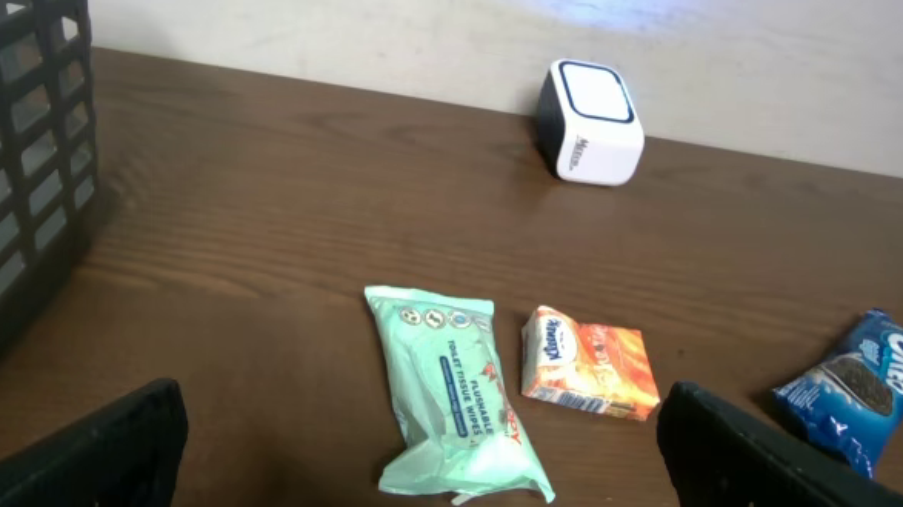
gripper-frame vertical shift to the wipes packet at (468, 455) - 0.12 m down
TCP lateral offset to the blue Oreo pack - 0.26 m to the right
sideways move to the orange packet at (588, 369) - 0.10 m to the right
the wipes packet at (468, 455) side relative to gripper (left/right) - right
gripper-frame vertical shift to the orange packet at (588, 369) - 0.13 m down
